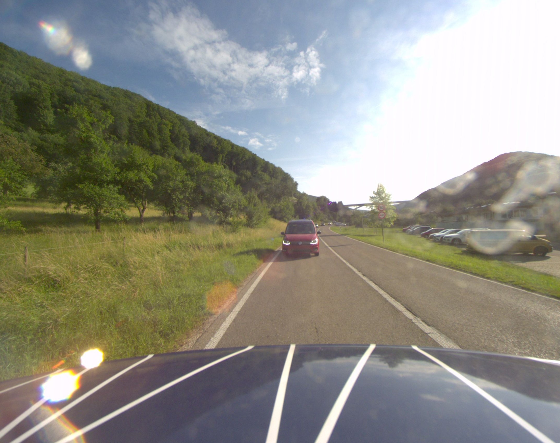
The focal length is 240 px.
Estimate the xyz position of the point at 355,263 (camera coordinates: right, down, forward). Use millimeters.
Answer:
(3069, 1690, 9350)

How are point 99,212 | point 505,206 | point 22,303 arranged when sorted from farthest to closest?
point 505,206 → point 99,212 → point 22,303

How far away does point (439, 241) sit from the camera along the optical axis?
29.3 m

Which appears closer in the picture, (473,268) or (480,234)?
(473,268)

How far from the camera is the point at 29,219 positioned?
1926 cm

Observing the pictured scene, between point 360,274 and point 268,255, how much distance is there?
19.5 feet

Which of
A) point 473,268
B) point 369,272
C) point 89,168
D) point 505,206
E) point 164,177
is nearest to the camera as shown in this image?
point 369,272

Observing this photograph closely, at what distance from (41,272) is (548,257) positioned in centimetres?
2623

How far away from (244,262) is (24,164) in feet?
163

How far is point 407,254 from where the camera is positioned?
447 inches

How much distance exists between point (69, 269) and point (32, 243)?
28.9ft

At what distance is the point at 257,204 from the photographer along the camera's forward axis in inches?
1329

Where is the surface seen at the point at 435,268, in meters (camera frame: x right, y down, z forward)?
(5.50, 1.65, 8.00)

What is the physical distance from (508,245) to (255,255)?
18.4 meters

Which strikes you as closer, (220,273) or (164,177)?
(220,273)

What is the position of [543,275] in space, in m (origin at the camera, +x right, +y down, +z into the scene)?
(12.73, 2.60, 10.62)

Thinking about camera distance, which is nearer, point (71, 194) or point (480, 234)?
point (71, 194)

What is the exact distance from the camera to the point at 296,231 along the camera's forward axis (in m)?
12.5

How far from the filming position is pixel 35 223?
60.1 ft

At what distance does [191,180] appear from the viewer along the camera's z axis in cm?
2551

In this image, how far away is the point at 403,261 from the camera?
9.51 metres

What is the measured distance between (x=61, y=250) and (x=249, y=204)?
23737 millimetres

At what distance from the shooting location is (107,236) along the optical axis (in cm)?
1568
